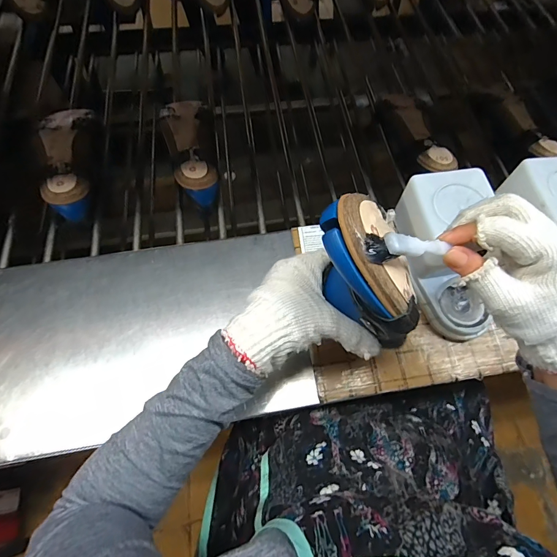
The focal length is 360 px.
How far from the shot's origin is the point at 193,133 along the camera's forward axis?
575 millimetres

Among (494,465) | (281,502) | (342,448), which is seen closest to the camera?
(281,502)

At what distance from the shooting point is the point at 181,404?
29.0 cm

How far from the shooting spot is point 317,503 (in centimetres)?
25.8

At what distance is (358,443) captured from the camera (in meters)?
0.41

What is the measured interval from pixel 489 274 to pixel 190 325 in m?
0.35

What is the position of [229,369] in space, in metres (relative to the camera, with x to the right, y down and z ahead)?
(-0.036, 0.068, 0.281)

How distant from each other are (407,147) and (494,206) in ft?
1.24

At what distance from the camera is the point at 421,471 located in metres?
0.40

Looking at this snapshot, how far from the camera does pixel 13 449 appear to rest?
16.44 inches

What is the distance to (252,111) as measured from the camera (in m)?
1.07

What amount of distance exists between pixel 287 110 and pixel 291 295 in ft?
3.03

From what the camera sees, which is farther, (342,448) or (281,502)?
(342,448)

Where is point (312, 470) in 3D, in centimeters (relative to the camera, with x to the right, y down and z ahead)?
(3.8, 20.6, 39.9)

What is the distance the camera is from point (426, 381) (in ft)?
1.39

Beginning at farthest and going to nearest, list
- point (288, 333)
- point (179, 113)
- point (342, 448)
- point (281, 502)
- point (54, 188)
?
1. point (179, 113)
2. point (54, 188)
3. point (342, 448)
4. point (281, 502)
5. point (288, 333)

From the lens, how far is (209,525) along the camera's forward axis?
41.6 cm

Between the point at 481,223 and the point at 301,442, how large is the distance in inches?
12.14

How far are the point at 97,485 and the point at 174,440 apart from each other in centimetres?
6.4

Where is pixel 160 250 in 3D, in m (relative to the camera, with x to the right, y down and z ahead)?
(-0.163, -0.042, 0.507)

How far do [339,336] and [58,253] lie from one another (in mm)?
803

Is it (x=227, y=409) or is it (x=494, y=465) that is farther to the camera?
(x=494, y=465)

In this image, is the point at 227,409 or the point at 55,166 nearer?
the point at 227,409
